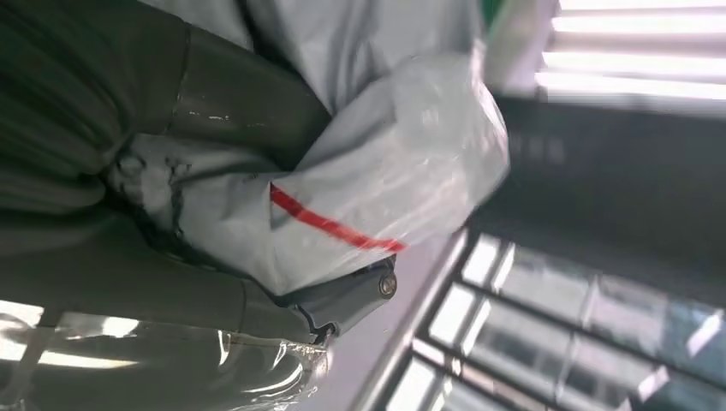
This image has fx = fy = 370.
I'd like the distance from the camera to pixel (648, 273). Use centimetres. 17.5 centimetres
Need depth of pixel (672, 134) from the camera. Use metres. 0.193 metres
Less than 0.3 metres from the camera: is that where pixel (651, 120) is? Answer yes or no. yes
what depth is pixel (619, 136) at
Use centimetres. 20.5 centimetres
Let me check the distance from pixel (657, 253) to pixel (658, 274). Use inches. 0.4 inches
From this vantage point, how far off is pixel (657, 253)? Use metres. 0.174 metres
